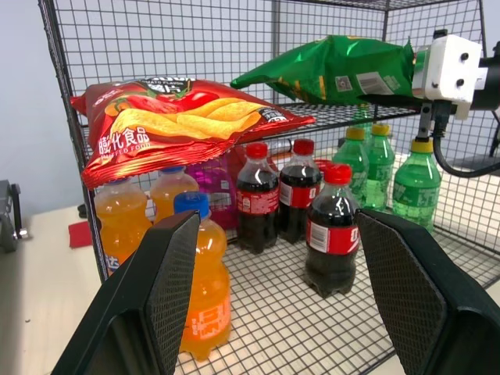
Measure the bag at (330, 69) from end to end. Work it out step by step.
Physical size ~ 16.1 cm
Edges: (257, 66), (412, 74)
Size in pixels = sqrt((412 - 257)**2 + (74 - 66)**2) = 155 px
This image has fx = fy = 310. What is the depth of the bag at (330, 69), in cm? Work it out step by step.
Distance = focal length * physical size / size in pixels = 310 * 16.1 / 155 = 32.2 cm
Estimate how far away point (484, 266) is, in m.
0.403
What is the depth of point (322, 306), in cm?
34.4
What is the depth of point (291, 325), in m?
0.320
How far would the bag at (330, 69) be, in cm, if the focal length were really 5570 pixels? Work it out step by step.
Distance = focal length * physical size / size in pixels = 5570 * 16.1 / 155 = 578.6 cm
